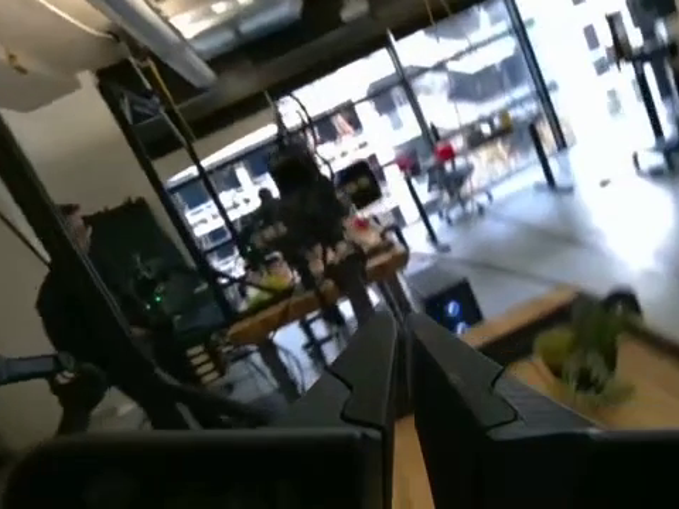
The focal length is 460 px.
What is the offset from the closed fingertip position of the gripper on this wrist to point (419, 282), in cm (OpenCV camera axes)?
(43.4, 13.6, 245.2)

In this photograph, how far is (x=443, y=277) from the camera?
8.086 feet

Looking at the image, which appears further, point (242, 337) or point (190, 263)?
point (190, 263)

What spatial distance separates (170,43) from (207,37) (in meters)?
0.551

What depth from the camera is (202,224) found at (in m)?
3.315

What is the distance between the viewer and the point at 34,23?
2.705m

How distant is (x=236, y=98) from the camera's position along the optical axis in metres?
3.678

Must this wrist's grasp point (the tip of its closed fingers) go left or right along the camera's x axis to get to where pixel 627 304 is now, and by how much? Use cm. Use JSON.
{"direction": "right", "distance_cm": 46.5}

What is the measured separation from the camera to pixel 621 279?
2.578m

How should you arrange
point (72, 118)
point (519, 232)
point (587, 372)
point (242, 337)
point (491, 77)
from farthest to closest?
1. point (491, 77)
2. point (519, 232)
3. point (72, 118)
4. point (242, 337)
5. point (587, 372)

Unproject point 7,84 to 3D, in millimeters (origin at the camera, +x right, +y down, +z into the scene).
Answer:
(-2111, -1088, 3044)

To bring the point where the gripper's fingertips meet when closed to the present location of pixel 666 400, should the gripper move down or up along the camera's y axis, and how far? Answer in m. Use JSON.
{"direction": "down", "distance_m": 0.164}

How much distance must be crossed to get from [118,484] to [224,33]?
12.008 ft

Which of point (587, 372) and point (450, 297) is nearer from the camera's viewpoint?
point (587, 372)

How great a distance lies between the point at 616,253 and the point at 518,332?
8.290ft

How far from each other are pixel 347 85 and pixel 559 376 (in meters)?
3.775

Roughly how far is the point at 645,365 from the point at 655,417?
0.105m

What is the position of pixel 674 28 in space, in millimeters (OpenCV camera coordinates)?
(2736, -1846, 3560)

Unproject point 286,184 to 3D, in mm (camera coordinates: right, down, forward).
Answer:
(-65, -88, 583)

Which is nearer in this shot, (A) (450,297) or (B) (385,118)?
(A) (450,297)

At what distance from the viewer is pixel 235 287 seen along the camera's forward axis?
2.108 meters

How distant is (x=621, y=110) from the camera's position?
420.1 cm

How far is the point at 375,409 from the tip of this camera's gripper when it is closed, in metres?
0.048

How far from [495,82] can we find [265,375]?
3.577 meters

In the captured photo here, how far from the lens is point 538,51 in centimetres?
419.8

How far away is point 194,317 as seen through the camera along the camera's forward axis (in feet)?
6.875

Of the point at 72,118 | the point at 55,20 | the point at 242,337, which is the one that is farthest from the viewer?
the point at 72,118
